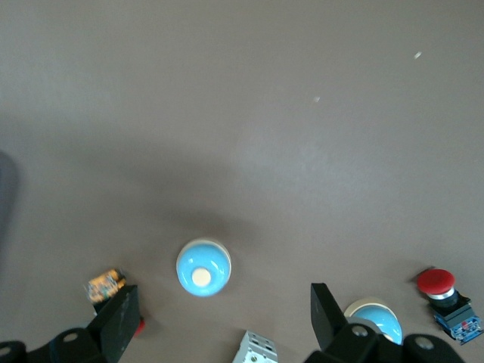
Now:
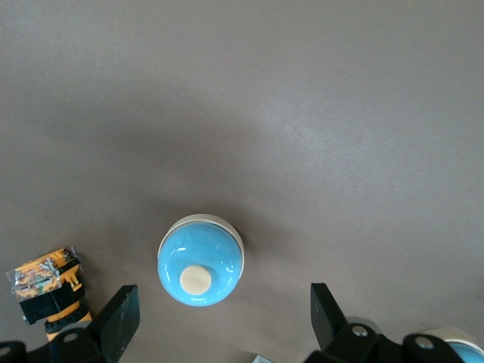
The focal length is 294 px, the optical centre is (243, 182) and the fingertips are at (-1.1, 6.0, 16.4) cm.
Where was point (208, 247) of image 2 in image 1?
[207, 258]
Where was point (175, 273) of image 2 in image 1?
[189, 275]
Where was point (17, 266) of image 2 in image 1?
[89, 280]
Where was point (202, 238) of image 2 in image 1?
[202, 252]
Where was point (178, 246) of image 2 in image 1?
[188, 259]
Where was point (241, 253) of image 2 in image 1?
[228, 259]
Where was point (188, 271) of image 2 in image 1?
[196, 272]
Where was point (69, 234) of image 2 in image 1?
[117, 259]
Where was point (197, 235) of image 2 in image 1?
[199, 251]
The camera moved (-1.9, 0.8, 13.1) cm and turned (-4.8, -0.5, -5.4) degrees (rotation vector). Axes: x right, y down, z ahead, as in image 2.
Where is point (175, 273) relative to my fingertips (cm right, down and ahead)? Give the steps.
Match in image 1: (189, 275)
Lens distortion: small
Corrected for the turn = (189, 275) rotated by (4.8, 0.5, 5.4) degrees = (186, 243)
Shift in y = 243 - 273 = -30 px
Pixels from centre = 243 - 182 = 61 px
Depth = (focal length × move down - pixels from centre × move ahead) / shift = (294 × 0.8 - 61 × 13.1) / (-30) = (235.2 - 799.1) / (-30) = -563.9 / (-30) = 18.8 cm
Right of the camera = (x - centre x) × depth / focal length = (175 - 243) × 18.8 / 294 = -4.3 cm
Down from the camera = (y - centre y) × depth / focal length = (273 - 182) × 18.8 / 294 = 5.8 cm
Offset = (right, down, depth) - fingertips = (-4.3, 5.8, 18.8) - (-1.1, 6.0, 16.4) = (-3.2, -0.2, 2.4) cm
Would closing now pinch that exact spot? no
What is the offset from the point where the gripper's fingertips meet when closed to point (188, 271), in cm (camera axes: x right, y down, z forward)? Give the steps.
Match in image 1: (196, 272)
Lens distortion: small
Corrected for the turn = (196, 272) rotated by (4.8, 0.5, 5.4) degrees = (193, 241)
Shift in y = 241 - 271 = -30 px
Pixels from centre = 241 - 182 = 59 px
Depth = (focal length × move down - pixels from centre × move ahead) / shift = (294 × 0.8 - 59 × 13.1) / (-30) = (235.2 - 772.9) / (-30) = -537.7 / (-30) = 17.9 cm
Right of the camera = (x - centre x) × depth / focal length = (188 - 243) × 17.9 / 294 = -3.3 cm
Down from the camera = (y - centre y) × depth / focal length = (271 - 182) × 17.9 / 294 = 5.4 cm
Offset = (right, down, depth) - fingertips = (-3.3, 5.4, 17.9) - (-1.1, 6.0, 16.4) = (-2.2, -0.6, 1.5) cm
Would closing now pinch that exact spot? no
